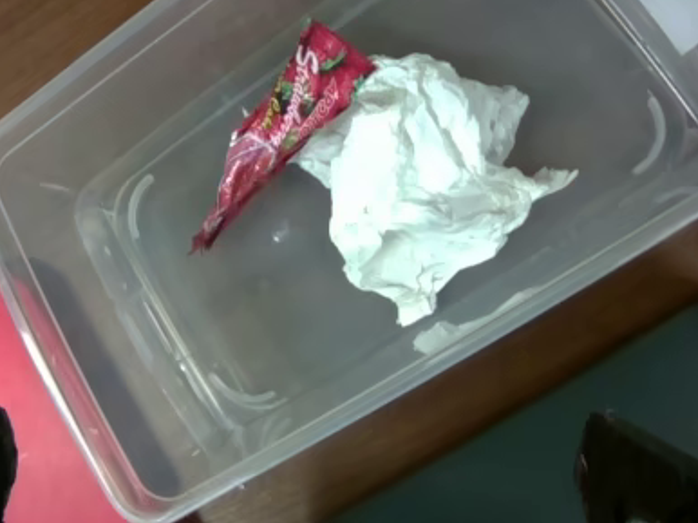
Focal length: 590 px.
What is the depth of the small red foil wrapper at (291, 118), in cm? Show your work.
Physical size ~ 13.1 cm
Opposite edges: (202, 248), (344, 43)
Size in the image = sqrt((344 - 202)**2 + (248 - 43)**2) = 249 px
Depth = focal length * physical size / size in the image = 590 * 13.1 / 249 = 31.0 cm
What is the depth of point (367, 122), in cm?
27.4
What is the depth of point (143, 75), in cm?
28.1
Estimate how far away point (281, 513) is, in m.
0.317
